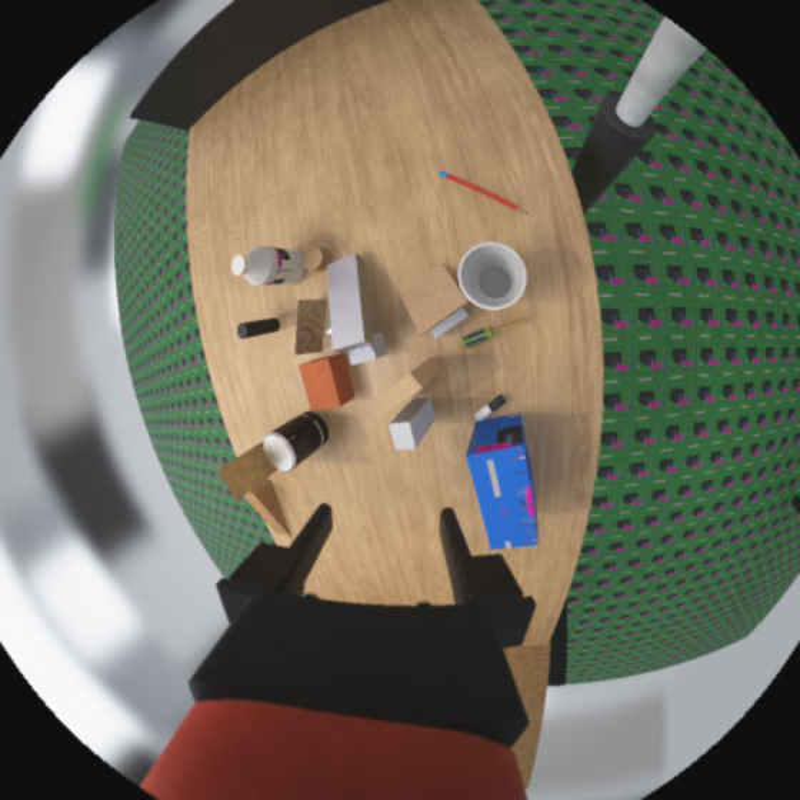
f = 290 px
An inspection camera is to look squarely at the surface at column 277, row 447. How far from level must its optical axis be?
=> 89°
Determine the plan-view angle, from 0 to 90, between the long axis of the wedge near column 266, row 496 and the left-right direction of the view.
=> 85°
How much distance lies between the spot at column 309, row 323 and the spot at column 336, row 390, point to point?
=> 12 cm
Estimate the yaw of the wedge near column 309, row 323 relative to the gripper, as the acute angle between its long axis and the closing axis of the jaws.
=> 81°
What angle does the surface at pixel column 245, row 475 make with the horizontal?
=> 90°
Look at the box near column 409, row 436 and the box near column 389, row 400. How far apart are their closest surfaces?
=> 1 cm
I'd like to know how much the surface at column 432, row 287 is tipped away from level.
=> 26°
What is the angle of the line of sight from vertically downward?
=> 28°
